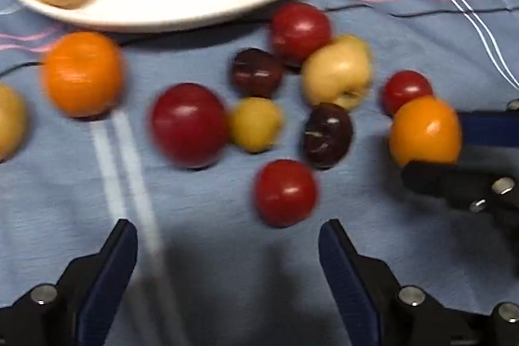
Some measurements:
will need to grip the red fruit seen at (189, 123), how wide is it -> Around 3.6 centimeters, I'd say.
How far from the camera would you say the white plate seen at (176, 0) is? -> Looks like 22.6 centimeters.
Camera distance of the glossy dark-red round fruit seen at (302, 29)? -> The camera is 19.0 centimeters from the glossy dark-red round fruit seen at (302, 29).
